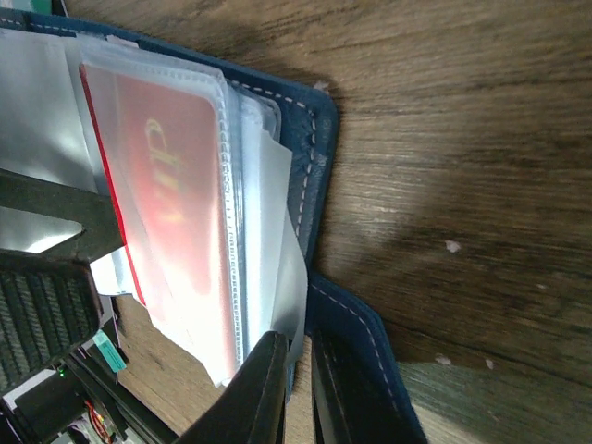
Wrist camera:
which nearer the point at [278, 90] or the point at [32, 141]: The point at [278, 90]
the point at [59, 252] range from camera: 0.12 m
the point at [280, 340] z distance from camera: 0.09 m
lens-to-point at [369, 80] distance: 0.06 m
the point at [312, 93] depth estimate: 0.06 m
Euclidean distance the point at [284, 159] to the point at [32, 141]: 0.10 m
